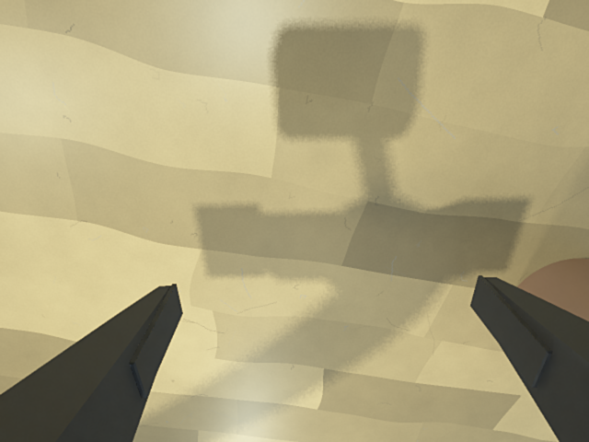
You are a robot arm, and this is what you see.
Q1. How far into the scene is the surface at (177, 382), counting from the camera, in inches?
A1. Relative to the camera, the surface at (177, 382) sits at a depth of 9.1 inches.

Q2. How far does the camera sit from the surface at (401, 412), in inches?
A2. From where the picture was taken, the surface at (401, 412) is about 9.7 inches away.

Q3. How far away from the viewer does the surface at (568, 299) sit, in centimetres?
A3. In camera coordinates, the surface at (568, 299) has a depth of 16.1 centimetres.

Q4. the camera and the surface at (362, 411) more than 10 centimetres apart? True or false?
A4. true

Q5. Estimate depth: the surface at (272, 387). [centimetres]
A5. From the viewpoint of this photo, the surface at (272, 387) is 23.4 centimetres away.

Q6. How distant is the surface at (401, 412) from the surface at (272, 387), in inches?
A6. Going straight from the surface at (272, 387) to the surface at (401, 412) covers 4.1 inches.

